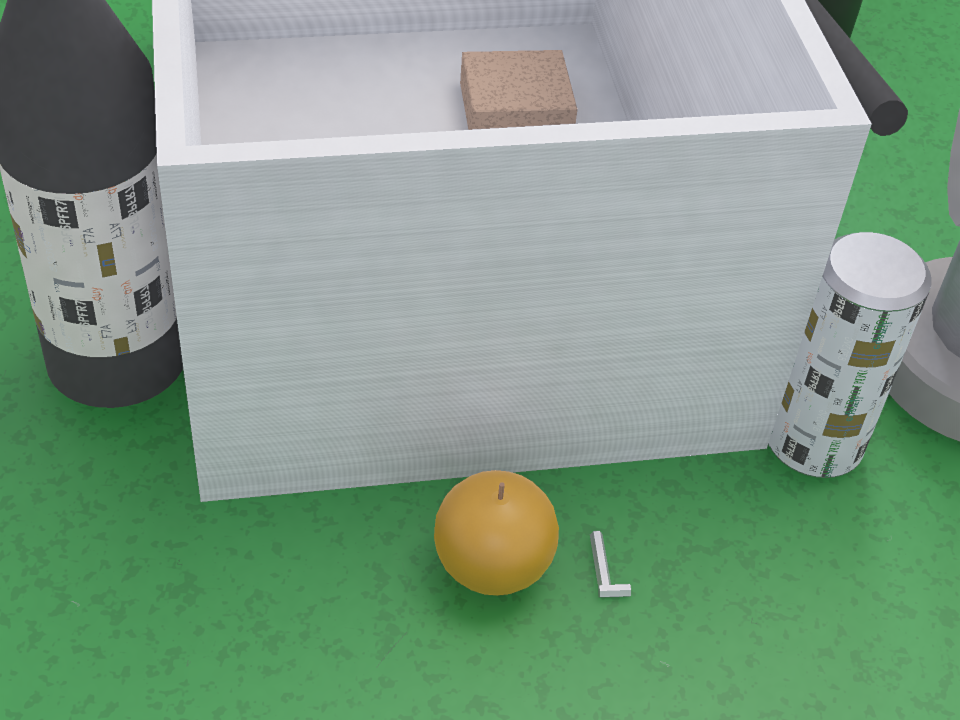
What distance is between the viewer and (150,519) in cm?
73.6

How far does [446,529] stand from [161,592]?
14.2 cm

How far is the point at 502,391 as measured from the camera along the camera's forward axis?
72.0 cm

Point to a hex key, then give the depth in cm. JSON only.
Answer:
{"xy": [604, 570], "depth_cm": 72.5}

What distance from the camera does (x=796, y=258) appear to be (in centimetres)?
68.5

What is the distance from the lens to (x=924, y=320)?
2.676ft

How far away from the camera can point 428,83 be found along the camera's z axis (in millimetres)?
986

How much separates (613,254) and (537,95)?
30.4cm

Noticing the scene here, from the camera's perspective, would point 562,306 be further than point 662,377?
No

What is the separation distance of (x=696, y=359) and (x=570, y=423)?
0.072 metres

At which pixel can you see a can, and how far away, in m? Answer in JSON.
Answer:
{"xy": [849, 353], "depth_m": 0.707}

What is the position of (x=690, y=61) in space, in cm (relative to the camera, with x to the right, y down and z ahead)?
(11.9, -16.8, 83.1)

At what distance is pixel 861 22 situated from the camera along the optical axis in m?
1.072

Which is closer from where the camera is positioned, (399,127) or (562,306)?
(562,306)

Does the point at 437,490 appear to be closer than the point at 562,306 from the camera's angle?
No

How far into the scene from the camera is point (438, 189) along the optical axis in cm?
61.7

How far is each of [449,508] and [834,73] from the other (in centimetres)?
26.5

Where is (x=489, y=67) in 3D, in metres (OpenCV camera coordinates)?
(0.006, -0.190, 0.958)

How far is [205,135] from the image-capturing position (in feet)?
3.069
